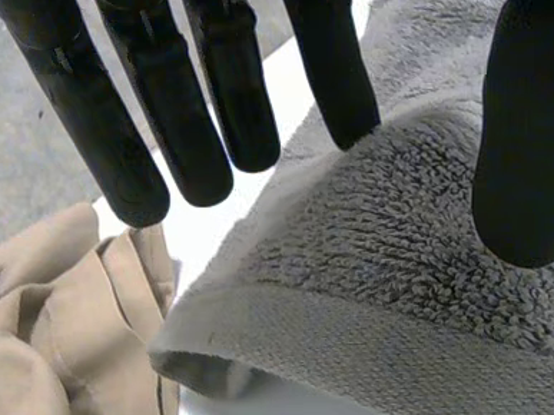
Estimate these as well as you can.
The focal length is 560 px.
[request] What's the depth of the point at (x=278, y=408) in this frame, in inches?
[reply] 7.2
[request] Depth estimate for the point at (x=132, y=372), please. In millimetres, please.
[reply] 230
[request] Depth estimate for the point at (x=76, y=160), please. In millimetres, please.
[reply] 598
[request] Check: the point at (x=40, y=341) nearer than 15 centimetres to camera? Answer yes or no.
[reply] no
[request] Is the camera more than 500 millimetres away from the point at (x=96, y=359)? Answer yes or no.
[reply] no
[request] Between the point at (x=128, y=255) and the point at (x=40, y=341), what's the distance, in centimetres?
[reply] 5.3
